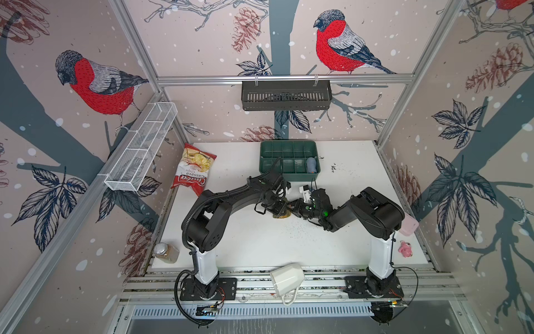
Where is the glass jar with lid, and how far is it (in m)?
(168, 253), 0.762 m
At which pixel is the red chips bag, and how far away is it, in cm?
(195, 163), 105.3 cm
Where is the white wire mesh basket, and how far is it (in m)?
(126, 172), 0.706 m
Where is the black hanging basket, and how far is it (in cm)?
(256, 96), 94.7 cm
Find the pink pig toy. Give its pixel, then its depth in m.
(405, 248), 0.819 m
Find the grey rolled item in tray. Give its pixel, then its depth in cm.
(311, 163), 104.0 cm
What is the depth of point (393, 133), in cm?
115.6
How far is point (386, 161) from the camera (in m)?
1.195
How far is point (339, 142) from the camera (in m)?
1.250
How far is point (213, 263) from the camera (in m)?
0.613
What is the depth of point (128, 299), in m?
0.728
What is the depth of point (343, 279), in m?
0.773
